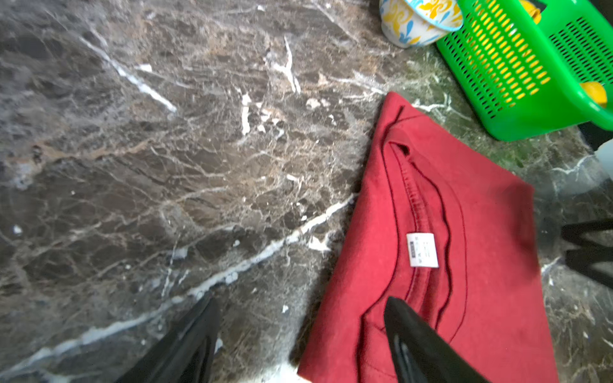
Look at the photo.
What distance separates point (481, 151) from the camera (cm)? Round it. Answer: 29 cm
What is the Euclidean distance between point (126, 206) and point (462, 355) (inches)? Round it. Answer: 10 in
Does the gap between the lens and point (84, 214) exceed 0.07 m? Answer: Yes
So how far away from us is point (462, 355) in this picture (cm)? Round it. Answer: 16 cm
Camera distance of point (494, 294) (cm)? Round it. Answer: 19 cm
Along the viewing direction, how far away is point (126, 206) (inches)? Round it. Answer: 5 in
